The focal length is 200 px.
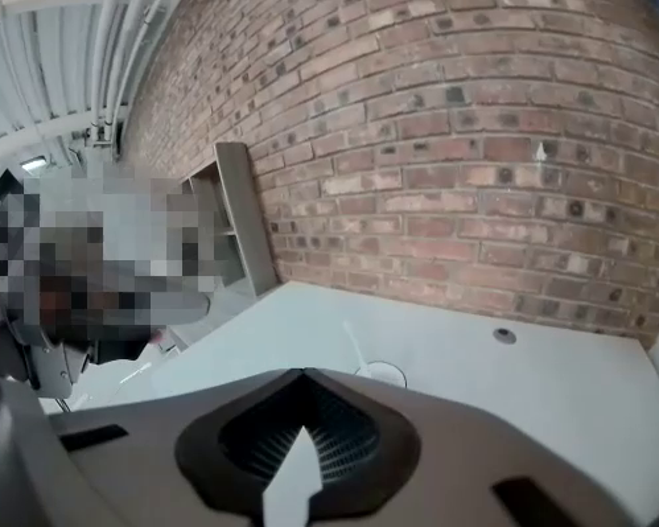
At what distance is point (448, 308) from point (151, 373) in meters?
0.83

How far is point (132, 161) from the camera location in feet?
5.33

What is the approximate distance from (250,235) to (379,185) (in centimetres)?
48.8

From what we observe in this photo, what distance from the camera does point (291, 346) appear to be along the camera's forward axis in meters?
0.46

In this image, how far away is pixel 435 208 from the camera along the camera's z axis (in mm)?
442

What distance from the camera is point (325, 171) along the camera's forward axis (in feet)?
1.80

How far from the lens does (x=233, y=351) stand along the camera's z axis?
1.475 feet

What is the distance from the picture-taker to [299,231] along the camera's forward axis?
68.8cm

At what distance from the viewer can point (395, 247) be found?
53.2 cm

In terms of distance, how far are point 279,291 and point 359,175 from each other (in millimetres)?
494

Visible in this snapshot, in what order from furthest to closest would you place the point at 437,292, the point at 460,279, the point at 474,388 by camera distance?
the point at 437,292 > the point at 460,279 > the point at 474,388

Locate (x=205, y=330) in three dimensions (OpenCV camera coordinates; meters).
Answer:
(-0.405, 0.222, 0.559)

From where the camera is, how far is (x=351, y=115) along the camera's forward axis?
17.61 inches

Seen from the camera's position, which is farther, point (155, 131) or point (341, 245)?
point (155, 131)

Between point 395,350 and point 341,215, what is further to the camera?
point 341,215

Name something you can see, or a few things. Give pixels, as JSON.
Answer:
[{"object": "cup", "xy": [383, 371]}]

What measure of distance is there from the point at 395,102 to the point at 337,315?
559 mm

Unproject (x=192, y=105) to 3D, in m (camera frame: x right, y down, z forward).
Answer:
(-0.659, -0.818, 0.717)
